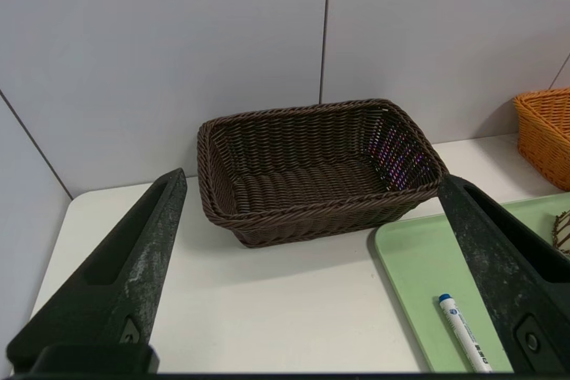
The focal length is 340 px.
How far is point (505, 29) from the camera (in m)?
0.48
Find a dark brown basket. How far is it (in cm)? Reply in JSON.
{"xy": [317, 170], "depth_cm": 54.9}
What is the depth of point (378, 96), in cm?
52.0
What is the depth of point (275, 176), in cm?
54.2
